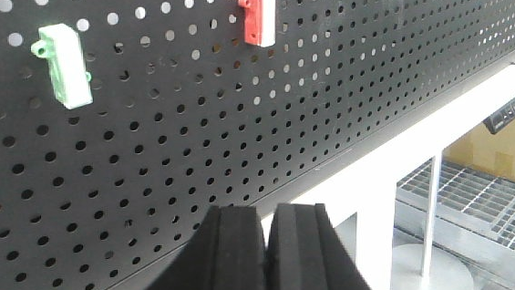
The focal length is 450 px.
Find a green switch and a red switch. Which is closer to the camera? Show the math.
Green switch: pixel (65, 64), depth ≈ 21.4 cm
Red switch: pixel (259, 13), depth ≈ 28.5 cm
Compare the depths: 21.4 < 28.5
Answer: green switch
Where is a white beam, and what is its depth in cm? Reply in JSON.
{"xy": [458, 117], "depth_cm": 53.4}
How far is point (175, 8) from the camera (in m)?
0.261
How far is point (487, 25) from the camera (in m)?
0.562
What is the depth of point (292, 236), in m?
0.092
